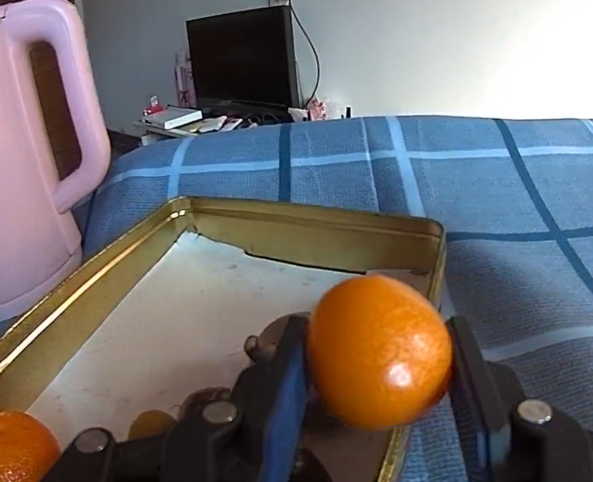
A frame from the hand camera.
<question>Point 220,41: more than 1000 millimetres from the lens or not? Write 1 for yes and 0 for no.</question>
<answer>1</answer>
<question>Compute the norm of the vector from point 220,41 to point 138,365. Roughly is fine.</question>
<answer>1973 millimetres.</answer>
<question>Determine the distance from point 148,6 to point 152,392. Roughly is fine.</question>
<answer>3053 millimetres.</answer>
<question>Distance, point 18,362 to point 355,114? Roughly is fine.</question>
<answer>1675 millimetres.</answer>
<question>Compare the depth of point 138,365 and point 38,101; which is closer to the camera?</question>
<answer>Point 138,365.</answer>
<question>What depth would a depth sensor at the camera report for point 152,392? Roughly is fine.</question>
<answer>213 millimetres.</answer>
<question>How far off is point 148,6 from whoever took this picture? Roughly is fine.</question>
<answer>2580 millimetres.</answer>
